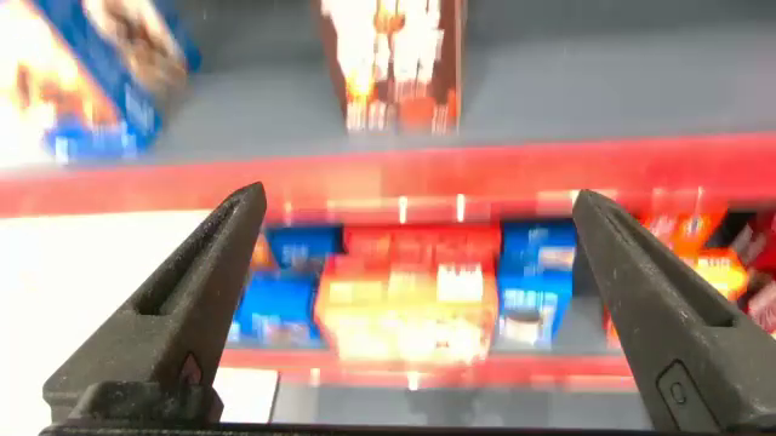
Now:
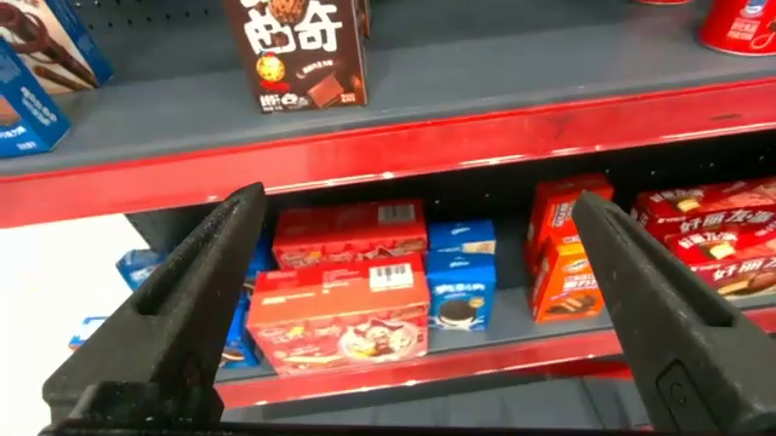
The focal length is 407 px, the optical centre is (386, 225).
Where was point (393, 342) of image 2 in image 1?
[455, 340]
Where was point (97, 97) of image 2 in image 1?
[188, 91]
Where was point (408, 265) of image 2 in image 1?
[478, 265]
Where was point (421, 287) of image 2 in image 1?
[489, 289]
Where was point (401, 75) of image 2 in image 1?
[498, 81]
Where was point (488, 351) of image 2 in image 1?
[552, 359]
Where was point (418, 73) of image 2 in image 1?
[518, 79]
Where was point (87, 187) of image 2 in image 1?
[179, 186]
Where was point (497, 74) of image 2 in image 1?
[612, 86]
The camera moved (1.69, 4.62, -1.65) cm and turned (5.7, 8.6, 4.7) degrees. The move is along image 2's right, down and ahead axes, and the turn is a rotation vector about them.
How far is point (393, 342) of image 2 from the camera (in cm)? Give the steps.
Match in image 1: (455, 340)
Lens distortion: small
Corrected for the turn = (455, 340) rotated by (-5.7, -8.6, -4.7) degrees = (406, 379)
Parallax in y = 379 - 342 = 37 px
Pixels from centre = 379 - 225 = 154 px
Depth = (focal length * move down - pixels from centre * move ahead) / parallax = (407 * 4.62 - 154 * (-1.65)) / 37 = (1880.34 - (-254.1)) / 37 = 2134.44 / 37 = 57.7 cm
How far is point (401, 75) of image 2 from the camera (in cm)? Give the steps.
Match in image 1: (498, 81)
Lens distortion: small
Corrected for the turn = (498, 81) rotated by (-5.7, -8.6, -4.7) degrees = (422, 123)
Parallax in y = 123 - 75 = 48 px
Pixels from centre = 123 - 225 = -102 px
Depth = (focal length * move down - pixels from centre * move ahead) / parallax = (407 * 4.62 - (-102) * (-1.65)) / 48 = (1880.34 - 168.3) / 48 = 1712.04 / 48 = 35.7 cm
